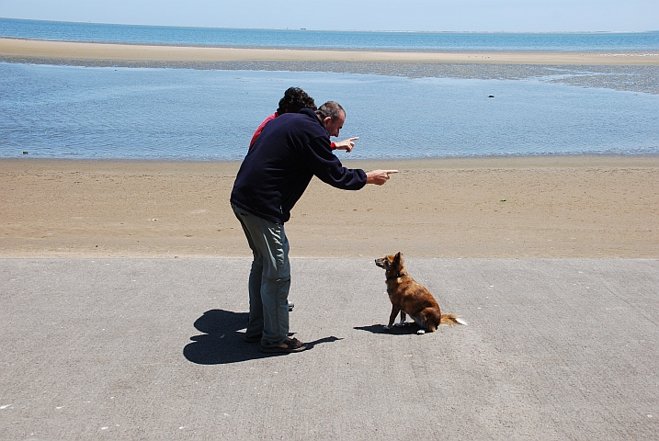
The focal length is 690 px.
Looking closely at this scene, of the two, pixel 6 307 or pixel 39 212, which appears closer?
pixel 6 307

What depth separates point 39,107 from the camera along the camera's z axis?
87.9ft

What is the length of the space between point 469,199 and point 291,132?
923cm

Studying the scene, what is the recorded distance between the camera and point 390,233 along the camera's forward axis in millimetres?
10781

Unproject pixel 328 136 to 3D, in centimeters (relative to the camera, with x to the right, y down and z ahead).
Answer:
(-1, -60, 488)

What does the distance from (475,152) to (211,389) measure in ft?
53.5

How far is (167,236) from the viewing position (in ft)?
34.3

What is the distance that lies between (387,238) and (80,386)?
656 cm

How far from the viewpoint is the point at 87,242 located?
9.86 metres

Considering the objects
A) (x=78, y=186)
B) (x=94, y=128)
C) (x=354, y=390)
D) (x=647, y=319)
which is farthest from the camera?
(x=94, y=128)

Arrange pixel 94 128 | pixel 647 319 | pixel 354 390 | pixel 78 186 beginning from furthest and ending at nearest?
pixel 94 128
pixel 78 186
pixel 647 319
pixel 354 390

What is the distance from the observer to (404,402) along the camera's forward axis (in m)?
4.25

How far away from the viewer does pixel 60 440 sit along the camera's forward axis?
3.81 metres

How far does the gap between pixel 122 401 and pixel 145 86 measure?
33629 millimetres

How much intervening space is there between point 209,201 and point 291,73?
34455mm

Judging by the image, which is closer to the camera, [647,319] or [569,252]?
[647,319]

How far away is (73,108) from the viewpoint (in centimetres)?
2658

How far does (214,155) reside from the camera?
1864cm

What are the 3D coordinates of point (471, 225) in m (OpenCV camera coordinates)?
(2.33, 0.08, 11.35)

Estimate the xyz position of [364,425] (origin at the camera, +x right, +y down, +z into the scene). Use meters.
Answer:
(0.20, 1.19, 4.00)

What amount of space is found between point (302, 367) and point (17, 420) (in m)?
1.80

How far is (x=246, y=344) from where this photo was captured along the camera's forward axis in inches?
206

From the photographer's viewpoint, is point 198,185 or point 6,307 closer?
point 6,307
